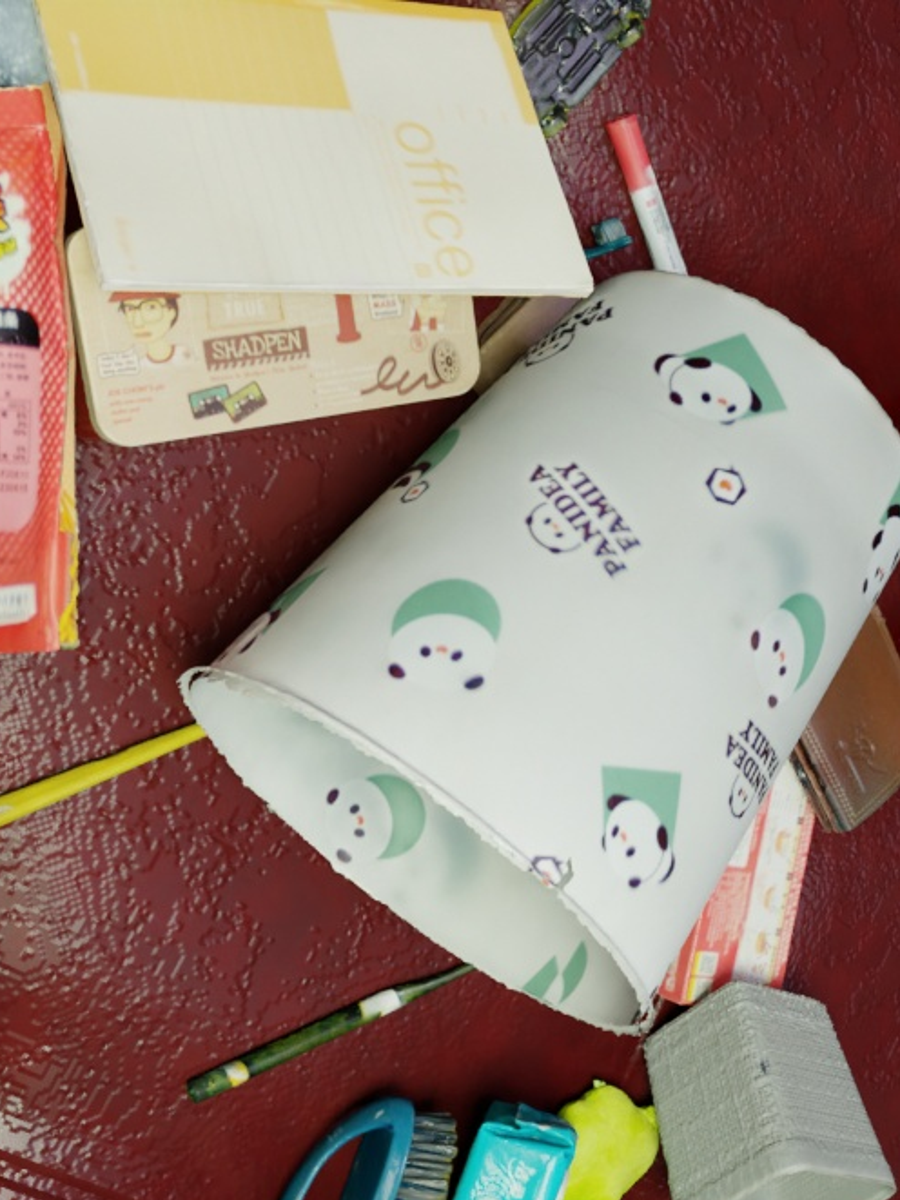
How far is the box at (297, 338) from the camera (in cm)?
69.5
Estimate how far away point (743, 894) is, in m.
0.92
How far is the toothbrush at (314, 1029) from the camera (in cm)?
79.2
